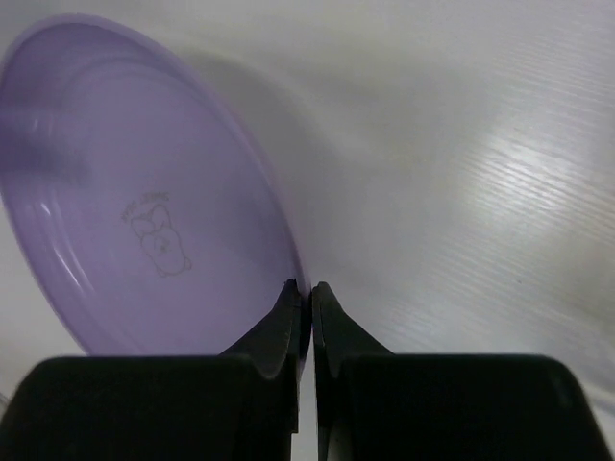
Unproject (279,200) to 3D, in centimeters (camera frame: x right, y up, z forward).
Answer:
(-2.2, 2.2, 24.0)

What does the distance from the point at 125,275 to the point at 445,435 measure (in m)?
0.212

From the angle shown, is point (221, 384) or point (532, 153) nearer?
point (221, 384)

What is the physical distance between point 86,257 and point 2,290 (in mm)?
226

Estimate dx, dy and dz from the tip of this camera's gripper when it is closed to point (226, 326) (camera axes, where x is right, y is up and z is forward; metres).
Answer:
(-0.042, -0.024, 0.041)

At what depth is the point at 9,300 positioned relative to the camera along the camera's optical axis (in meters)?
0.358

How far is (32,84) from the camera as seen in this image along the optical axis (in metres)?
0.177

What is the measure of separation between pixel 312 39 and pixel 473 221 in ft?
0.451

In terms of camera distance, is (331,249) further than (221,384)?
Yes

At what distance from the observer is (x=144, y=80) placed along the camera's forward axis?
0.531 ft

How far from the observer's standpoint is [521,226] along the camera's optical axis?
20.2 cm

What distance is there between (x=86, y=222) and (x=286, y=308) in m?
0.155

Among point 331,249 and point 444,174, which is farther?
point 331,249

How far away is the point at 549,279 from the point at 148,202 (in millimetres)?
215

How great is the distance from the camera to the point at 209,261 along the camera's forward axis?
0.187 meters

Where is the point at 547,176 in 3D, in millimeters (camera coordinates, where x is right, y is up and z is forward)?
(120, 30, 193)

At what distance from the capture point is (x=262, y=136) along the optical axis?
23.8 cm

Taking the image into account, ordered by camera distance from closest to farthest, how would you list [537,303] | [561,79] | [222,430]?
[222,430] < [561,79] < [537,303]

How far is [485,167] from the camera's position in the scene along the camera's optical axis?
0.202 metres

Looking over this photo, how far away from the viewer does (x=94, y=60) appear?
16.3 centimetres

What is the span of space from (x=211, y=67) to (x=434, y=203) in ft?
0.532

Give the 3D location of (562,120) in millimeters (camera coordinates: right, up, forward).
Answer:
(123, 57, 186)

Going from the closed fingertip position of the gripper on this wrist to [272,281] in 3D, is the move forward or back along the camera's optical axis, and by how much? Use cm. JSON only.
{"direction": "forward", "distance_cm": 2.7}

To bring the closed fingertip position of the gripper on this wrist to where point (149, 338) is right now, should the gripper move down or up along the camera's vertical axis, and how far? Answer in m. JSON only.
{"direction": "down", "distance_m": 0.036}

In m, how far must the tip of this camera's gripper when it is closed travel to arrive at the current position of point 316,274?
0.099

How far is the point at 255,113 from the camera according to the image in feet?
0.776

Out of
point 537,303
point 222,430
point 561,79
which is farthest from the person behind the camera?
point 537,303
